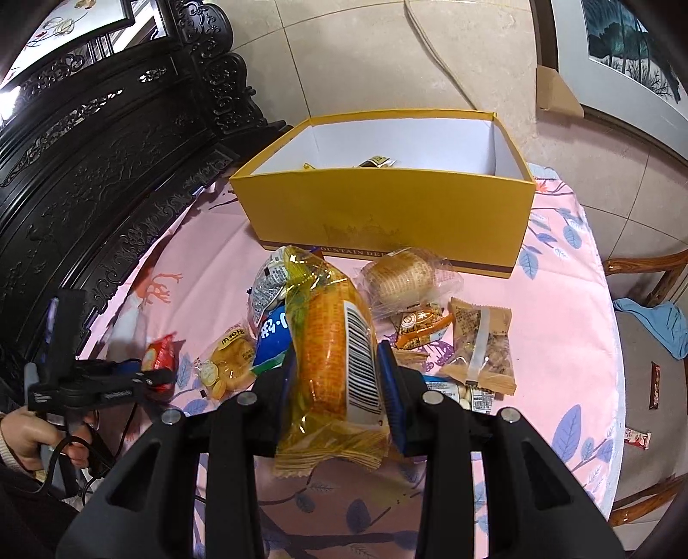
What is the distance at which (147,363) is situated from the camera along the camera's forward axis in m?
0.225

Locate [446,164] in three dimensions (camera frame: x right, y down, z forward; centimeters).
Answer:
(17.7, -19.6, 39.0)

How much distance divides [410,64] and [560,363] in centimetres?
51.1

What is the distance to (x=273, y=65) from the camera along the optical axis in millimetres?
416

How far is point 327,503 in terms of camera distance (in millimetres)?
152

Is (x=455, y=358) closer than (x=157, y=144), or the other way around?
(x=455, y=358)

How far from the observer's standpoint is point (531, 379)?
0.177m

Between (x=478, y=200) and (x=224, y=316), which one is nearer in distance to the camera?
(x=478, y=200)

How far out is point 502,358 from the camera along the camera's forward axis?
0.175 m

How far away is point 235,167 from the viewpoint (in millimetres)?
554

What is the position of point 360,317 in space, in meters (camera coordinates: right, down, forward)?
(0.009, 0.017, 0.125)

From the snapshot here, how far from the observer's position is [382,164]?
345 millimetres

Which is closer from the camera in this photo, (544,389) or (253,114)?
(544,389)

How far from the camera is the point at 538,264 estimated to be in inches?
9.78

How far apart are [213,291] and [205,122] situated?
0.425m

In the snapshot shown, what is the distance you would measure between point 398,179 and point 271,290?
144 mm

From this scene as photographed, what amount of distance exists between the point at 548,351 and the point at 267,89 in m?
0.684
